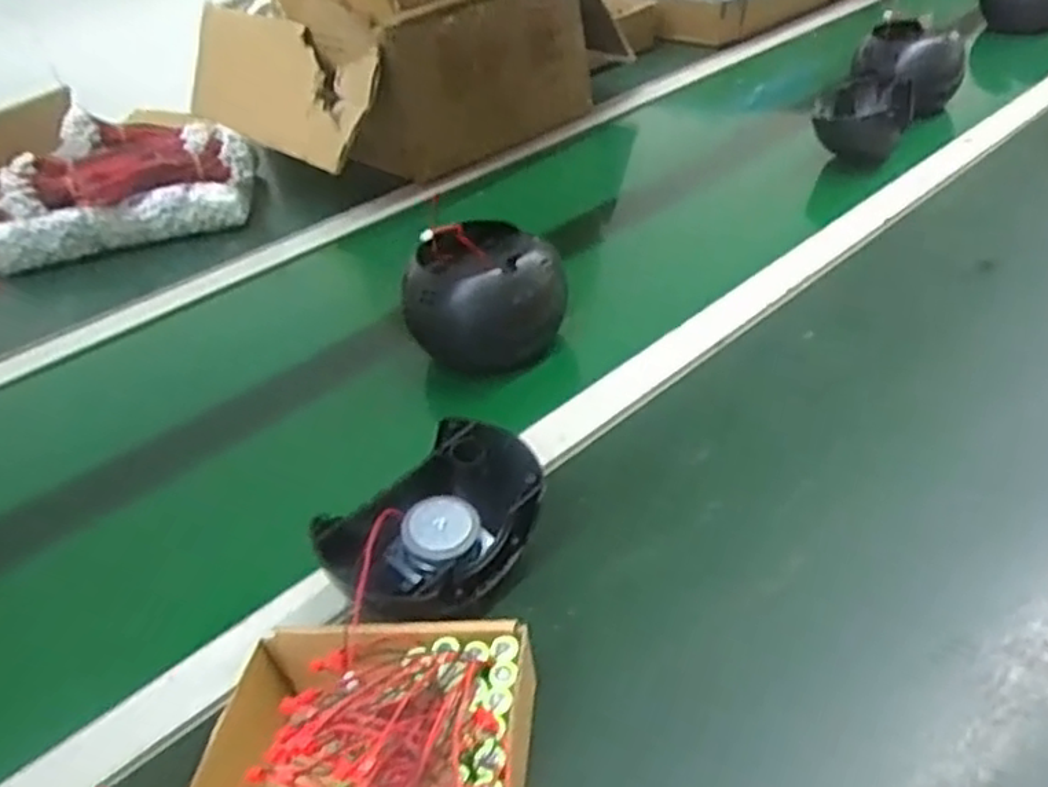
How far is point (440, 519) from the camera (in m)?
0.444
